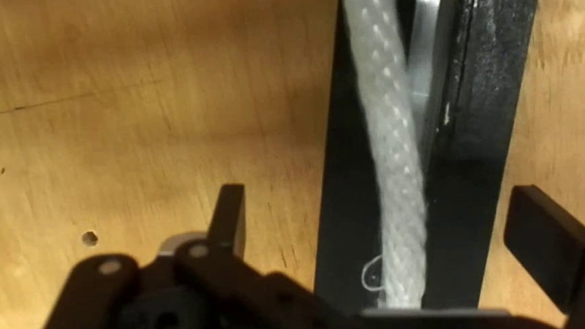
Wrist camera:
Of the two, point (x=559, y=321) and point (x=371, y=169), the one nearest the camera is point (x=371, y=169).
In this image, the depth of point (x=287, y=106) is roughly 24 cm.
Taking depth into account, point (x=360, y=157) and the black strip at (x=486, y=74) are 5 cm apart.
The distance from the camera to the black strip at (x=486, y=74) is 17 cm.
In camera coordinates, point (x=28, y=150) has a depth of 27 cm.
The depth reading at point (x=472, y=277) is 20 cm.
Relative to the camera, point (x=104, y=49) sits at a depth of 25 cm.
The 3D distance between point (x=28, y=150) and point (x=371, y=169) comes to 19 cm.
